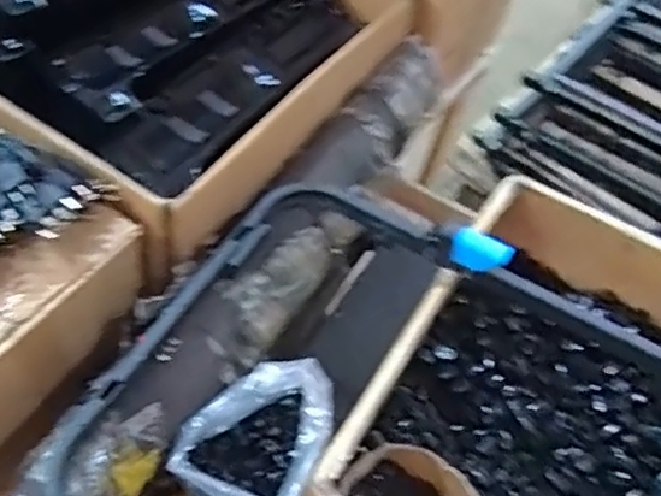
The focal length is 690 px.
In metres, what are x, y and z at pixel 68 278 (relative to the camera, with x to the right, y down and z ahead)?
(-0.279, 0.033, 0.699)

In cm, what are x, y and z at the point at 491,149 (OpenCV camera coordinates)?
(43.2, -27.0, 200.6)

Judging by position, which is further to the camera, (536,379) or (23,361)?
(536,379)

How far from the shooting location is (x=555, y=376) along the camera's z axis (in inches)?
38.45

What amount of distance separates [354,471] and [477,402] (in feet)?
0.71

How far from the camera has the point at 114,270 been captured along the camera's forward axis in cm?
74.1

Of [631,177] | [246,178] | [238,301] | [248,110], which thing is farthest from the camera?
[631,177]

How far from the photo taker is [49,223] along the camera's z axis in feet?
2.26

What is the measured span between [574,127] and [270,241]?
1.24 m

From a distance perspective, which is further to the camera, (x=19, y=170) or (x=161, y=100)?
(x=161, y=100)

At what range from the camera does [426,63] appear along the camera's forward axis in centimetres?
113.3

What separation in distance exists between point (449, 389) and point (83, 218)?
1.685ft

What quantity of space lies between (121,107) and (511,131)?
1335mm

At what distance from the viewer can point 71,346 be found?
738mm

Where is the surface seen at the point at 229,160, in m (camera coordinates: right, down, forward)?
(-0.122, -0.102, 0.805)

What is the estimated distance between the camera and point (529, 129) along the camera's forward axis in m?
1.88

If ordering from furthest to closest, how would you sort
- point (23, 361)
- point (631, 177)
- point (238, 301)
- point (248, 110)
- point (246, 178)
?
point (631, 177)
point (248, 110)
point (246, 178)
point (238, 301)
point (23, 361)

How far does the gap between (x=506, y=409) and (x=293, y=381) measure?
31.0 cm

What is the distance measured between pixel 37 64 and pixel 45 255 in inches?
11.26

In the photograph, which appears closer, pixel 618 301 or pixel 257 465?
pixel 257 465

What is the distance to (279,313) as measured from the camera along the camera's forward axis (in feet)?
2.68

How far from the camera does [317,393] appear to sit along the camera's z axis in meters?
0.77

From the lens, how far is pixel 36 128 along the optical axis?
2.681 ft
